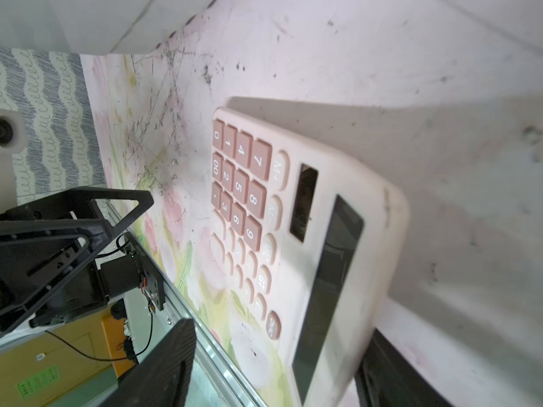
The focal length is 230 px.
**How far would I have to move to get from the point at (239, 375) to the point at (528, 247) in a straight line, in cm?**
26.7

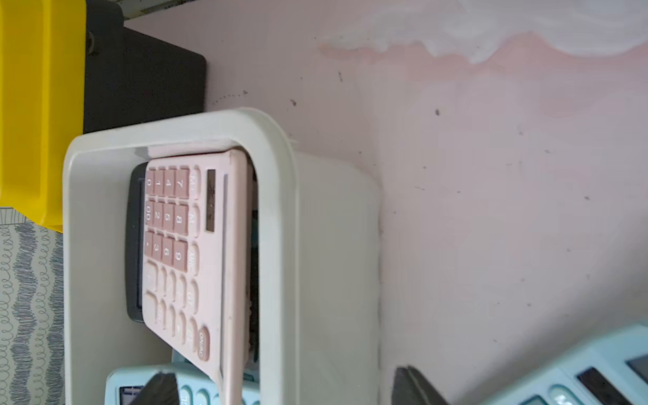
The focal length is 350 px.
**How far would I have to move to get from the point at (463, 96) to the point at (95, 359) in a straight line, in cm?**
32.1

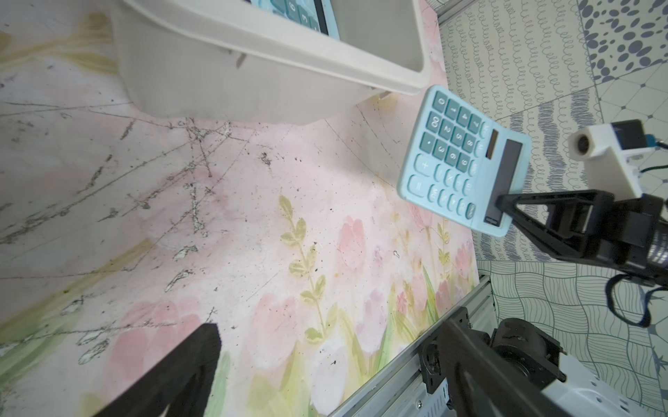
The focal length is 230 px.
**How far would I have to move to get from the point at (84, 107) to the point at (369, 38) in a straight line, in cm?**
23.3

